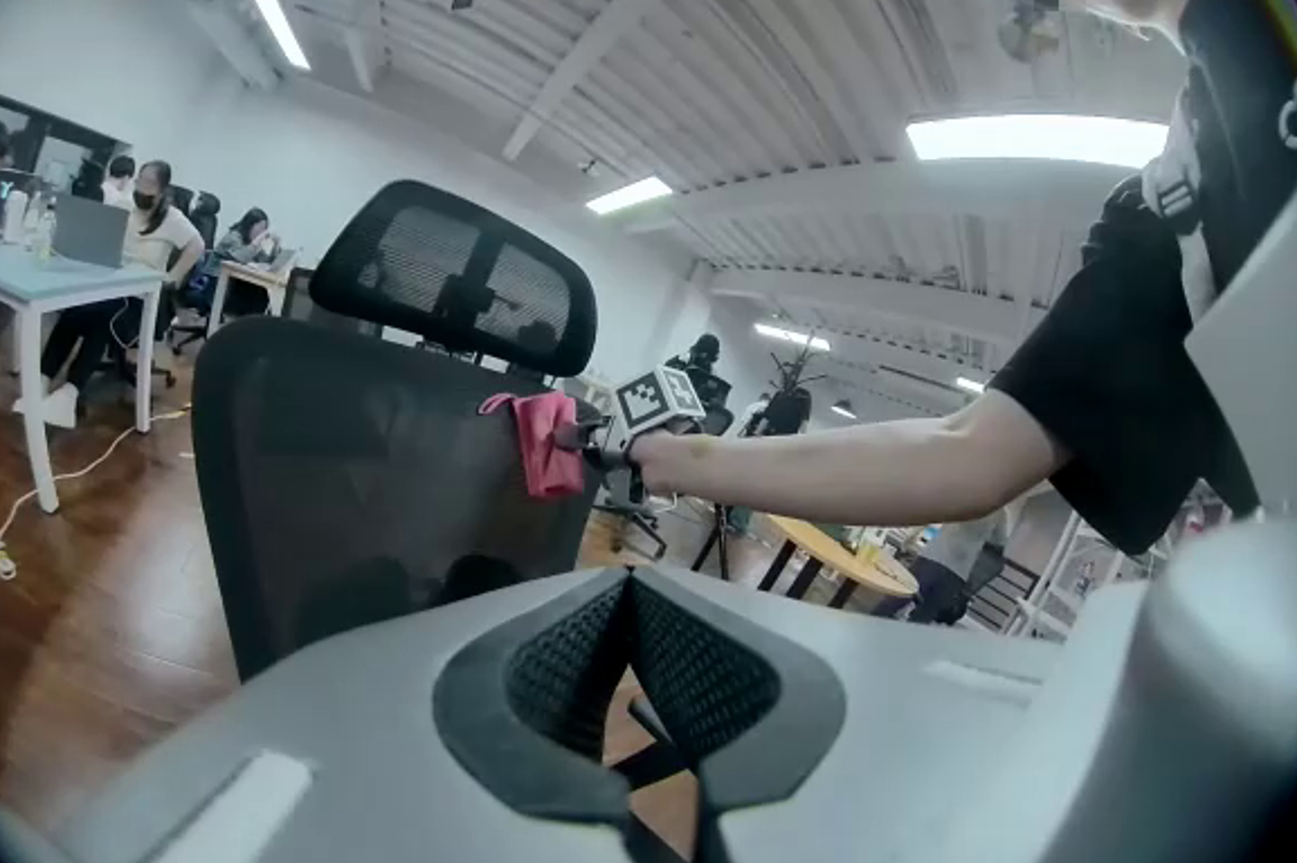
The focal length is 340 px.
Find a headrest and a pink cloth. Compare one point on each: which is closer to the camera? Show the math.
Headrest: at (425, 261), depth ≈ 31.2 cm
Pink cloth: at (551, 470), depth ≈ 42.1 cm
Depths: 31.2 < 42.1
Closer: headrest
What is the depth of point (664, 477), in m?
0.342
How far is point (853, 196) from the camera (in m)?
1.737
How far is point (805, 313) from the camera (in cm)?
437.9
